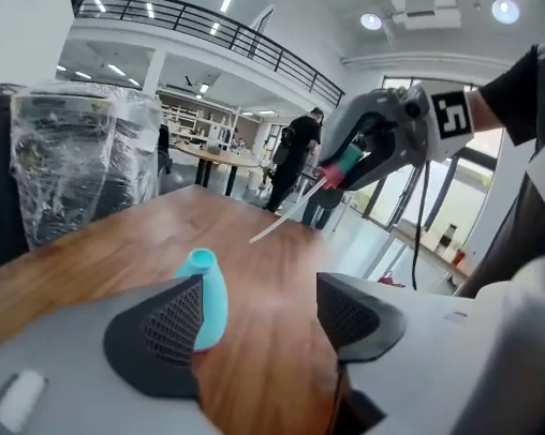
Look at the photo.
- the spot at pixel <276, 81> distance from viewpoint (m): 3.10
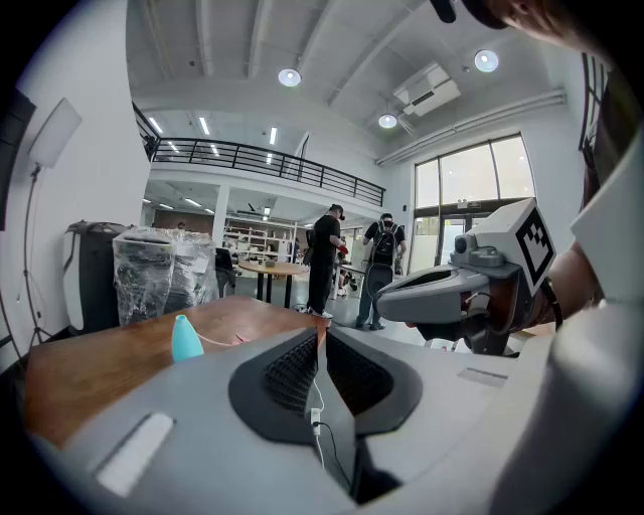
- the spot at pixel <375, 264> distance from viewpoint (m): 2.08
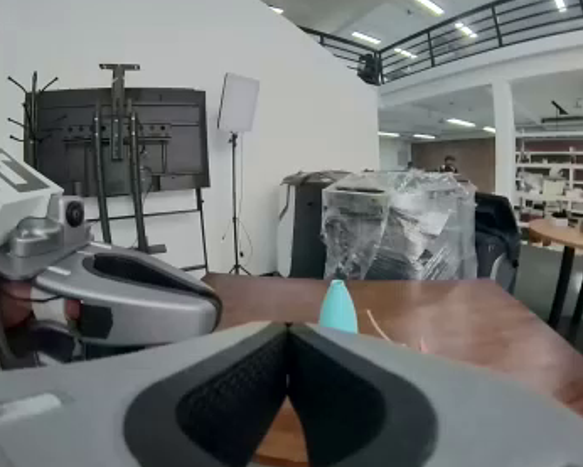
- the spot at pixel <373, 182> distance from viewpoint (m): 0.99
